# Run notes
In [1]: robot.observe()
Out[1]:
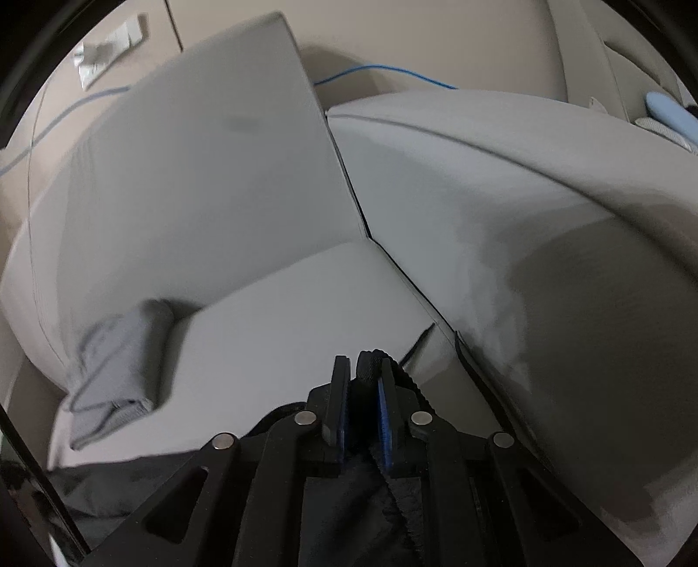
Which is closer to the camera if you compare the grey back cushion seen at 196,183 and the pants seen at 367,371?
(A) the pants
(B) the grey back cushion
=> A
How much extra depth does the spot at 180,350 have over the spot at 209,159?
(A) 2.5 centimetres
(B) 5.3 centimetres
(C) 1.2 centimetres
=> B
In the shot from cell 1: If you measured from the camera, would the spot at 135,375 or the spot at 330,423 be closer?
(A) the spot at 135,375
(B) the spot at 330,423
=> B
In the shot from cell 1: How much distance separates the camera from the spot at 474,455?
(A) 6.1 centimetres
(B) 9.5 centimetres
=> A
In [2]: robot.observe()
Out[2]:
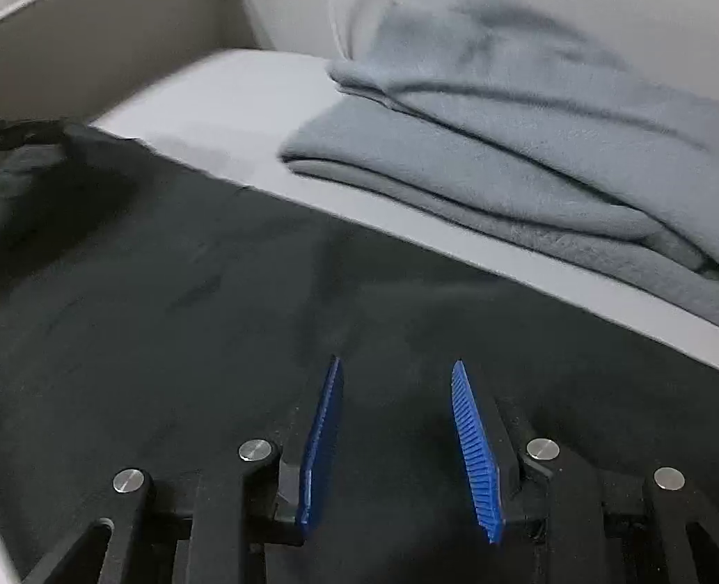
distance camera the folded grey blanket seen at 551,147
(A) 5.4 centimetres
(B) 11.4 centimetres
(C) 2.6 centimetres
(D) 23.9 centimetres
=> D
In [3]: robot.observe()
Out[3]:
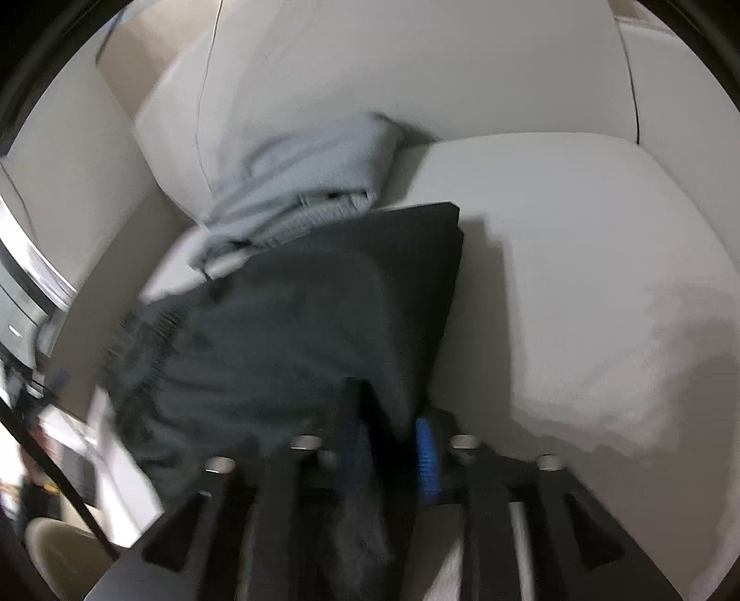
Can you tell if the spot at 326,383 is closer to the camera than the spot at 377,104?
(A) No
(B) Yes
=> B
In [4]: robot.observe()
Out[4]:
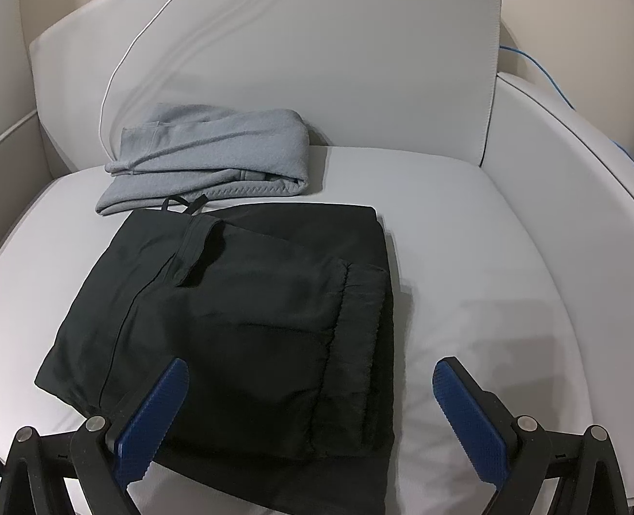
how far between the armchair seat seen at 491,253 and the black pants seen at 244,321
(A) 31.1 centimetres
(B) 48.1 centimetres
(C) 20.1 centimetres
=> A
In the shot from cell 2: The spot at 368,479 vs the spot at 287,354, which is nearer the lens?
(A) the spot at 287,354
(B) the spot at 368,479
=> B
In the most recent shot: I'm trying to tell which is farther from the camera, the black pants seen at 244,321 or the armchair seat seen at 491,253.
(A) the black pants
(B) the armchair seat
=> B
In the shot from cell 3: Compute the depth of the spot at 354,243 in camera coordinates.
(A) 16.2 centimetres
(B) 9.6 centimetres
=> A
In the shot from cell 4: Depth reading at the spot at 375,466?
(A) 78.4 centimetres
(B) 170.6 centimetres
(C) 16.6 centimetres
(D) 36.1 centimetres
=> C
